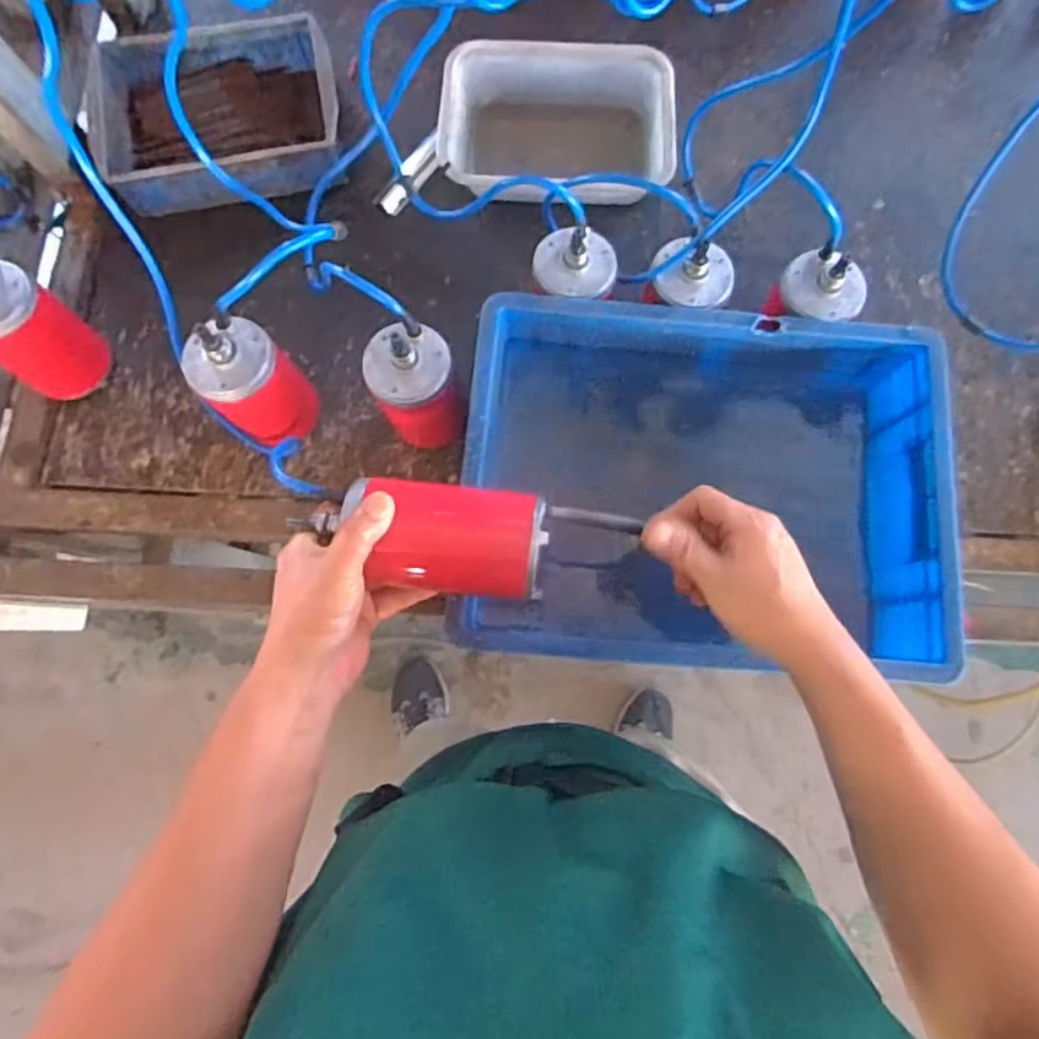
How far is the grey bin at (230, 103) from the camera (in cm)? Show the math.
Edge pixels: (87, 114), (339, 114)
True size ≈ 27.9 cm
Apparent size = 339 - 87 = 252 px
Focal length ≈ 710 px
Distance from the camera = focal length · true size / apparent size = 710 · 27.9 / 252 = 78.6 cm
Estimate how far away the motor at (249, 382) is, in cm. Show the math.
Edge pixels: (195, 328), (305, 438)
True size ≈ 14.4 cm
Apparent size = √((305 - 195)² + (438 - 328)²) = 156 px
Distance from the camera = focal length · true size / apparent size = 710 · 14.4 / 156 = 65.5 cm
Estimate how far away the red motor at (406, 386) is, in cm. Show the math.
Edge pixels: (416, 323), (416, 449)
True size ≈ 11.6 cm
Apparent size = 449 - 323 = 126 px
Distance from the camera = focal length · true size / apparent size = 710 · 11.6 / 126 = 65.4 cm
